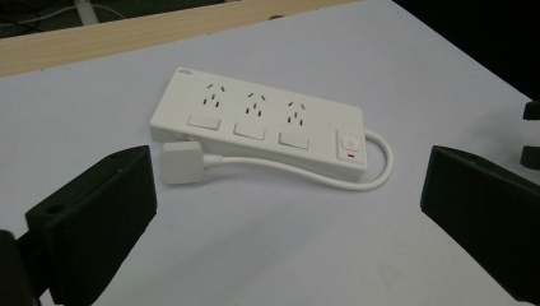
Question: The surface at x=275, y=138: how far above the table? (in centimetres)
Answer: 2.5 centimeters

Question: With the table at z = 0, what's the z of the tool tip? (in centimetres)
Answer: 14.4 centimeters

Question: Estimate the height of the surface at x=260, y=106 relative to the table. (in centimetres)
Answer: 2.3 centimeters

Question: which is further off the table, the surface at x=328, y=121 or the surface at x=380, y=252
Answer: the surface at x=328, y=121

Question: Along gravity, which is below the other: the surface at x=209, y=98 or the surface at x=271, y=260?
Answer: the surface at x=271, y=260

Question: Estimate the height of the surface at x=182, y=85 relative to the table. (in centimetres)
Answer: 2.3 centimeters

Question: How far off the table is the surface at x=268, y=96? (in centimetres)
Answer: 2.3 centimeters

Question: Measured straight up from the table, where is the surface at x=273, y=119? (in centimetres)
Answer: 2.4 centimeters

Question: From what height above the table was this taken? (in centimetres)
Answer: 23.5 centimeters

